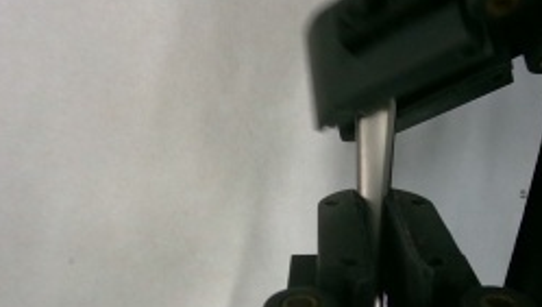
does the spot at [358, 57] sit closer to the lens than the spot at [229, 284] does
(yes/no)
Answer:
Yes.
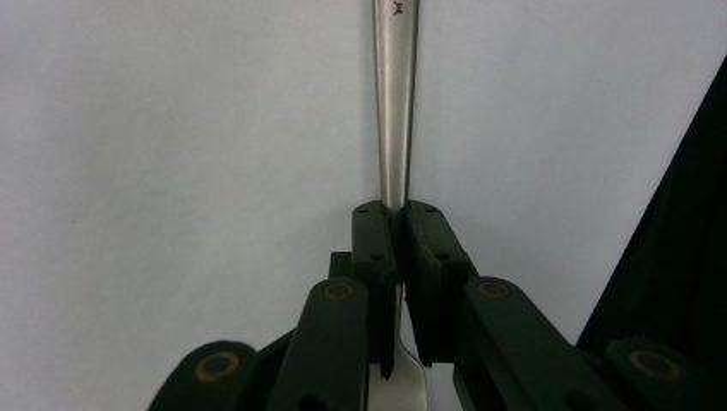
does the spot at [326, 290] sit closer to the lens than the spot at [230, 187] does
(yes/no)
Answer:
Yes.
